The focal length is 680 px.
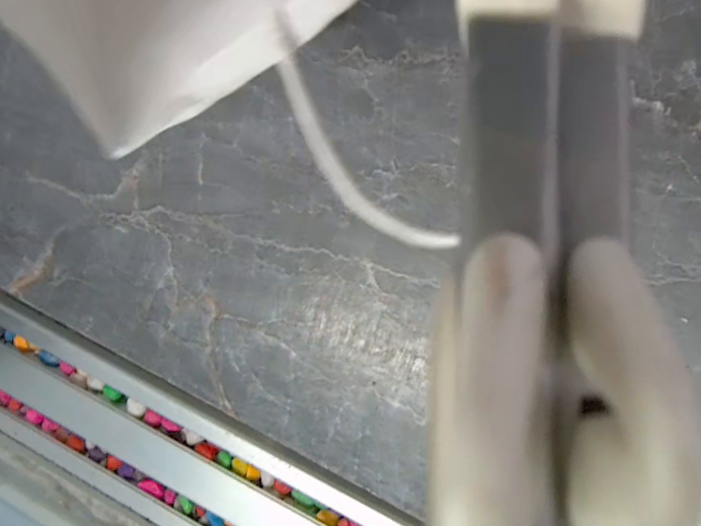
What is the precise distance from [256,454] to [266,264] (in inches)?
3.43

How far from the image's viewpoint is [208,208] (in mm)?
361

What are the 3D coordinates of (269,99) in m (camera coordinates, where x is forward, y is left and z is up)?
(0.341, 0.035, 0.074)

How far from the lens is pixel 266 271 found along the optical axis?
0.35m

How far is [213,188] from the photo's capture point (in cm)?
35.9

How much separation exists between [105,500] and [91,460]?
21 mm

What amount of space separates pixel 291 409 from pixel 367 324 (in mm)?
55

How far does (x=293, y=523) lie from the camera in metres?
0.35

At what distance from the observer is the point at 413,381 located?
314 millimetres

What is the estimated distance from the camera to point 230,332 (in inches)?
14.17

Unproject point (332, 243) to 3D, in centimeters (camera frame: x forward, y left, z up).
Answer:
(32.9, 0.5, 0.9)

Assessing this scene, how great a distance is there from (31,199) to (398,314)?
216 mm

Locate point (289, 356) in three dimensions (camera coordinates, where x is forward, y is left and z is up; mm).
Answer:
(344, 24, -40)

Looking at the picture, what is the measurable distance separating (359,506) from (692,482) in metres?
0.30

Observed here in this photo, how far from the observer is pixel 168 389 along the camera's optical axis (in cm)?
38.4

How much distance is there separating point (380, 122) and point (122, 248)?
0.15 metres

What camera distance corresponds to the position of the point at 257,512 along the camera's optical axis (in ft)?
1.19

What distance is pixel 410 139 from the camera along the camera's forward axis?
0.31 metres
